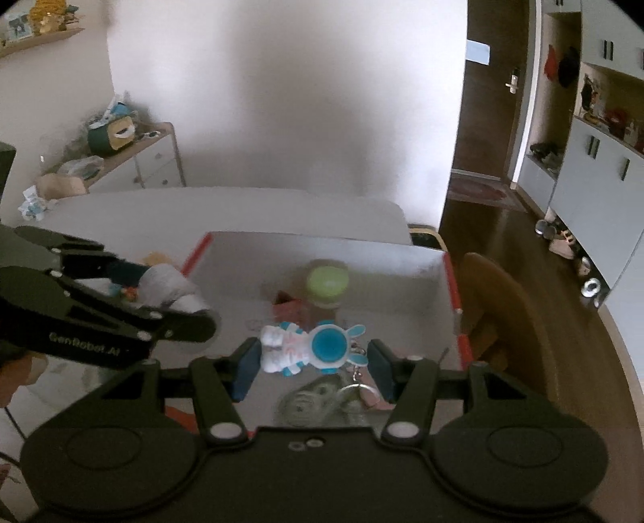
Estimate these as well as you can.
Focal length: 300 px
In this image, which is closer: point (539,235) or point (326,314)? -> point (326,314)
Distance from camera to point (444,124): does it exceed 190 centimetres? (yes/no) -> no
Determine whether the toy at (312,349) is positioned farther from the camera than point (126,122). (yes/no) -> no
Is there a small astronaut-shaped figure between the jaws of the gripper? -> Yes, there is.
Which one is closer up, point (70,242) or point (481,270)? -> point (70,242)
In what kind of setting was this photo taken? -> Inside a home
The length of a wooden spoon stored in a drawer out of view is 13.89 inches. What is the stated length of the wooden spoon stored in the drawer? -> The stated length of the wooden spoon is 13.89 inches.
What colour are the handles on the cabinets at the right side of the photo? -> The cabinet handles are black.
